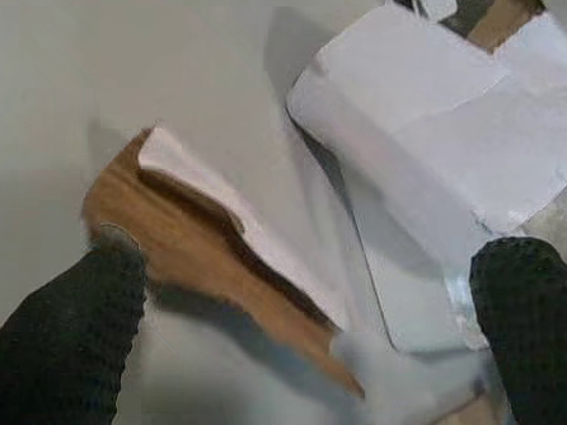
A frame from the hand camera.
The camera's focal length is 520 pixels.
Input: Let me know the depth of the point at <225, 390>.
1) 0.661 m 2) 0.311 m 3) 1.406 m 4) 0.146 m
Output: 4)
Input: Between the point at <376, 337> and the point at <337, 26>, which is further from where the shot was taken?
1) the point at <376, 337> 2) the point at <337, 26>
Output: 2)
Input: Compute the depth of the point at <309, 24> in camera coordinates.
1) 0.425 m 2) 0.226 m
Output: 2)
Input: Depth of the point at <548, 369> from the viewer?
1) 0.008 m 2) 0.017 m 3) 0.074 m 4) 0.035 m
Output: 3)
Input: What is the direct line distance between the point at <370, 364> and the point at <309, 24>?
1) 0.143 m 2) 0.298 m
Output: 1)
Input: If I'm looking through this camera, how far away is the point at <370, 364>?
1) 0.191 m 2) 0.114 m
Output: 1)
